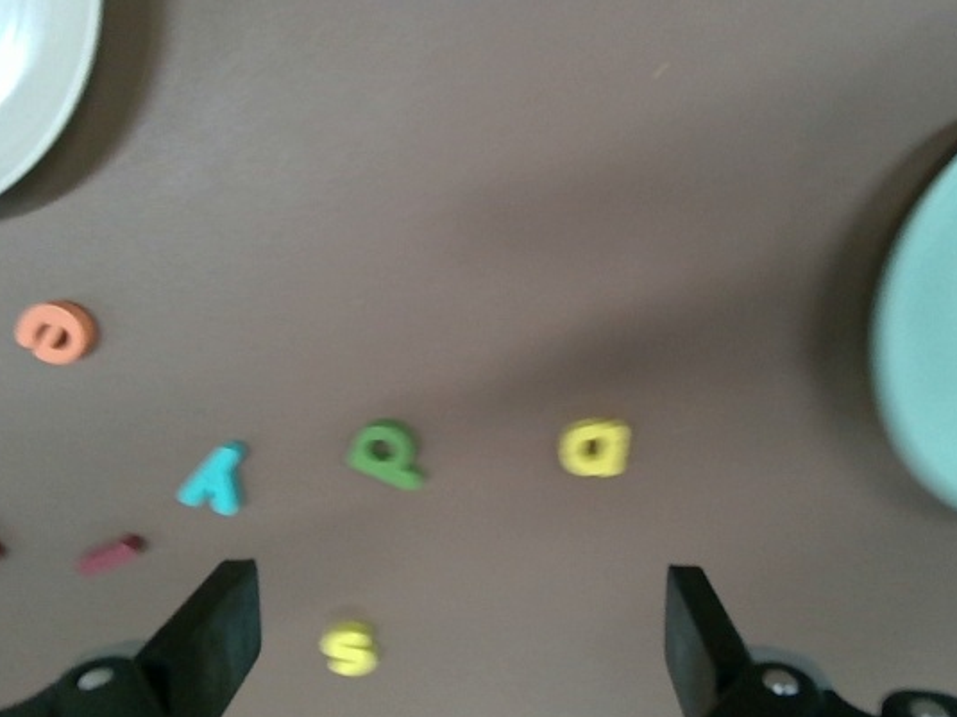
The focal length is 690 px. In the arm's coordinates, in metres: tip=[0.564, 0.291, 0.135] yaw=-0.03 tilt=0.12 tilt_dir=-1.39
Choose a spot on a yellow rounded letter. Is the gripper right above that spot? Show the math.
Yellow rounded letter: at (594, 449)
Going straight down, the gripper lands at: (477, 388)
Error right in the picture ≈ 0.051 m
Error up in the picture ≈ -0.029 m
Picture right, in the arm's axes = (cos(yaw), sin(yaw)) = (cos(-0.03), sin(-0.03)) = (1.000, -0.030)
Picture up, in the arm's axes = (-sin(yaw), cos(yaw)) = (0.030, 1.000)
Move = error right × picture right + error up × picture up = 0.051 × (1.000, -0.030) + (-0.029) × (0.030, 1.000) = (0.050, -0.031) m
Target = tip + move = (0.564, 0.291) + (0.050, -0.031) = (0.614, 0.260) m
Length of the move = √(0.050² + (-0.031)²) = 0.059 m
Lined up (within 0.02 m)? 0.059 ≥ 0.02, so no
